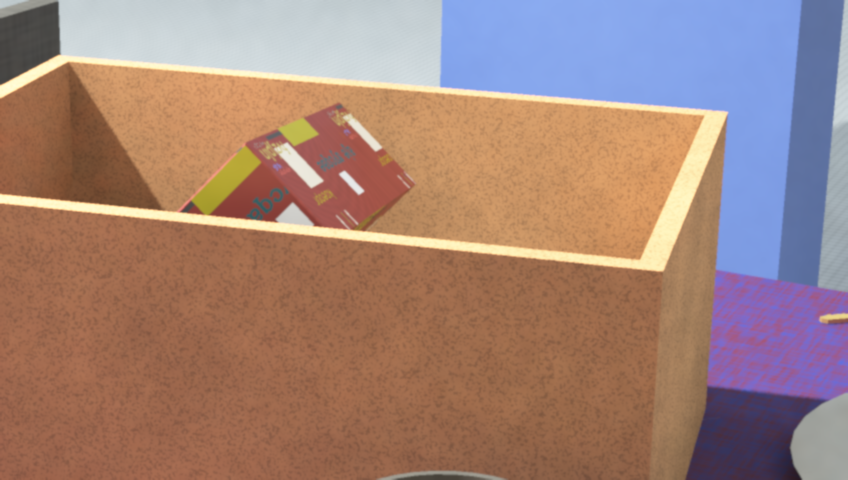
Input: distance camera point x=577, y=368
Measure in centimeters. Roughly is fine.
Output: 80
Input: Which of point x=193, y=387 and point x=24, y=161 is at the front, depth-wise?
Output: point x=193, y=387
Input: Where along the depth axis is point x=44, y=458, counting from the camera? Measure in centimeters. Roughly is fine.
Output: 88
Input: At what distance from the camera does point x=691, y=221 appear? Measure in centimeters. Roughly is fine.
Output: 88
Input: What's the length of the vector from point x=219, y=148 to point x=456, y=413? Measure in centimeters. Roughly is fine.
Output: 32
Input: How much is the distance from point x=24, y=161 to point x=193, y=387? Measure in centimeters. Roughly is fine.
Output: 25
